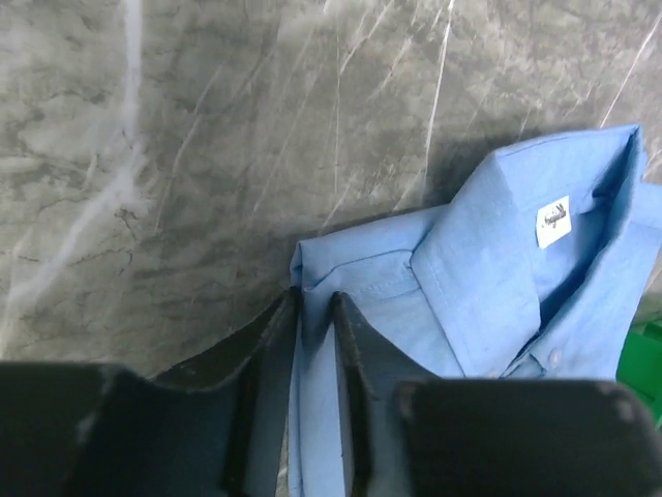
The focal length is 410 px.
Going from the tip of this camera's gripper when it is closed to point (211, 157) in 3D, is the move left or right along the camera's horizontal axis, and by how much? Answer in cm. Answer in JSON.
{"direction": "left", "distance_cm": 2.8}

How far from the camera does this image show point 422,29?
0.467ft

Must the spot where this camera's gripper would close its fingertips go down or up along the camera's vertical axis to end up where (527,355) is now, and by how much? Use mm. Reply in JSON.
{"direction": "down", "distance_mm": 37}

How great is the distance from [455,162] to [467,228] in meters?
0.036

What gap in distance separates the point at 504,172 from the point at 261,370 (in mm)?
121

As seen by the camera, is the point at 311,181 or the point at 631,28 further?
the point at 631,28

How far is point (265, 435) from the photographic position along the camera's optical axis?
0.079 m

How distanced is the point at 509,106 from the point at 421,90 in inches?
2.28

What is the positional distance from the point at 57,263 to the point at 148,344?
0.122 ft

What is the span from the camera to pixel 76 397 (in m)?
0.032

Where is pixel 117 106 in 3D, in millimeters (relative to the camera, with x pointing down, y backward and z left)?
(-36, -100, 53)

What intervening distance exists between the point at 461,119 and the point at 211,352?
0.455ft

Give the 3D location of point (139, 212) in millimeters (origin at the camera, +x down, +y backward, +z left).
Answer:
(-11, -112, 53)

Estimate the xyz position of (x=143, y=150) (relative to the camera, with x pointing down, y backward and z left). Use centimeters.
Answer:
(-2.7, -10.6, 4.9)

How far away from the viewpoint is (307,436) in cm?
15.6

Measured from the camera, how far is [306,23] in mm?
118

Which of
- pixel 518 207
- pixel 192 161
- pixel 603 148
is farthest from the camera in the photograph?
pixel 603 148

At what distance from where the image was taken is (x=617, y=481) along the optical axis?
0.094ft

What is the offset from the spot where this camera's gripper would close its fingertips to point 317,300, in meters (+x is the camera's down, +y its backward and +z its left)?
(0.000, 0.005, -0.001)

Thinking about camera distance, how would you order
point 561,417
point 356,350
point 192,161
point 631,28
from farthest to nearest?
1. point 631,28
2. point 192,161
3. point 356,350
4. point 561,417

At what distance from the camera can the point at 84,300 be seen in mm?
112

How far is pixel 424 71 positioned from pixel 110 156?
111 millimetres

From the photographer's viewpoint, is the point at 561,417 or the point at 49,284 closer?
the point at 561,417

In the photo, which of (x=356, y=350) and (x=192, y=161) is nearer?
(x=356, y=350)

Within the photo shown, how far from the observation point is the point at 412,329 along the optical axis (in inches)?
6.46

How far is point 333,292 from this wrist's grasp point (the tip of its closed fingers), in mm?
8

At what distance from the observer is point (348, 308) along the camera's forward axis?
0.123m
